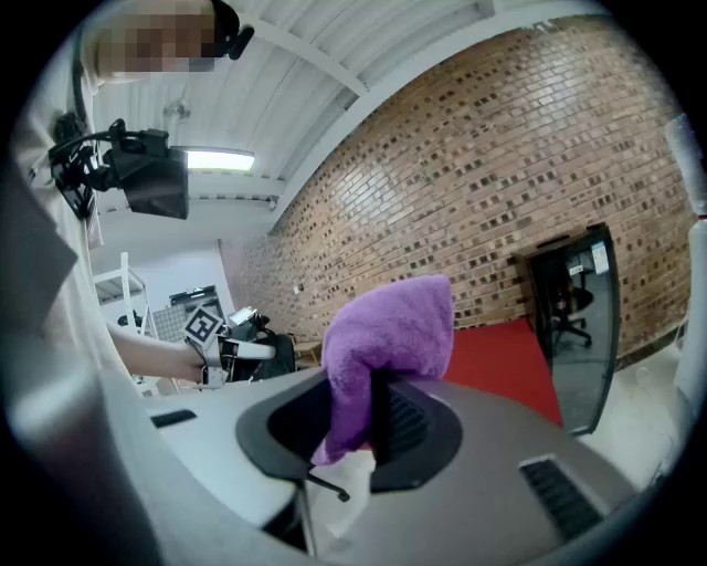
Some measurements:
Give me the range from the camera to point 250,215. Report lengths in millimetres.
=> It's roughly 2097 mm from the lens.
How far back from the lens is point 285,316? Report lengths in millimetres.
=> Maybe 2709 mm.
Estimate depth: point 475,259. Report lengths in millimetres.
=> Looks like 879 mm.
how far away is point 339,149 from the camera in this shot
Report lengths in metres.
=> Roughly 1.338 m.
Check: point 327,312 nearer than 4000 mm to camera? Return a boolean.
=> True
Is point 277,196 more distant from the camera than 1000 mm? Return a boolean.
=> True
